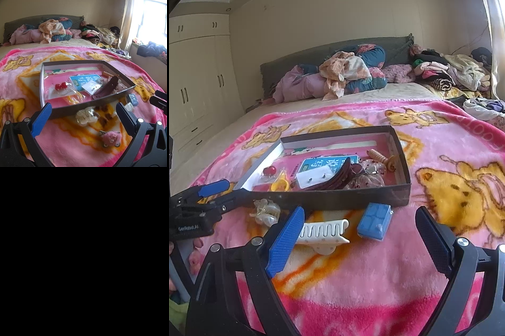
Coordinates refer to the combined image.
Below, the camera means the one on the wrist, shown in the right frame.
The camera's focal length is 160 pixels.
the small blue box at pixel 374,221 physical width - 3 centimetres
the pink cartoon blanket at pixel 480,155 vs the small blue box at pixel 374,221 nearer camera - The small blue box
